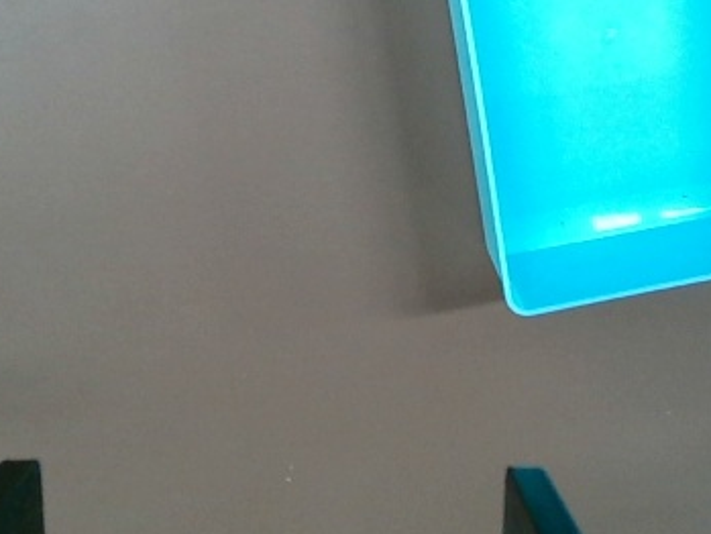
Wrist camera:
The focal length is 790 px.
Checking: how far is the surface at (410, 153) from my camera right now? Report lengths in cm.
Approx. 59.1 cm
Give me the range from the camera to the surface at (489, 508). Report lengths in cm.
Approx. 67.9 cm
How far into the scene is the surface at (420, 212), counting from the camera? Report lengths in cm.
Approx. 60.4 cm
Estimate the camera's range to the surface at (210, 56). Report lengths in cm.
Approx. 56.3 cm
Range to the surface at (227, 449)? Report lengths in cm.
Approx. 65.2 cm
The surface at (400, 37) — depth? Report lengths in cm.
Approx. 56.6 cm
